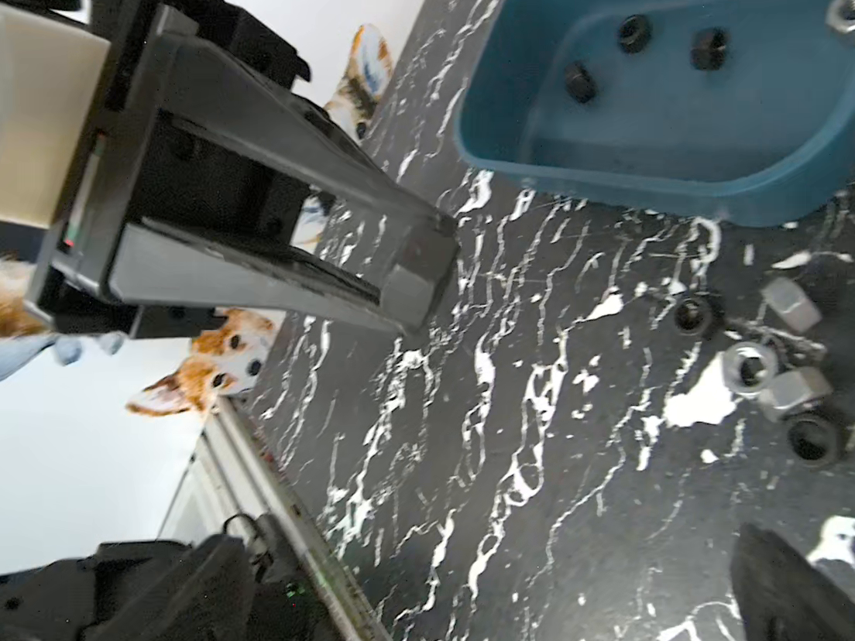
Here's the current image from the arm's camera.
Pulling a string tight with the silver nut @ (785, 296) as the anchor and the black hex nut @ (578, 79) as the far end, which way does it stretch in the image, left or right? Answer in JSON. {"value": "left"}
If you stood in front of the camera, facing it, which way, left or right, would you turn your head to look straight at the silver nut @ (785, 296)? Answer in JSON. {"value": "left"}
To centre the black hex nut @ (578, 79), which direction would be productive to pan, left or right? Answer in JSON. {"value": "right"}
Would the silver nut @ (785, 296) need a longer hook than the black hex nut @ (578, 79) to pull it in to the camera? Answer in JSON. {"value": "no"}
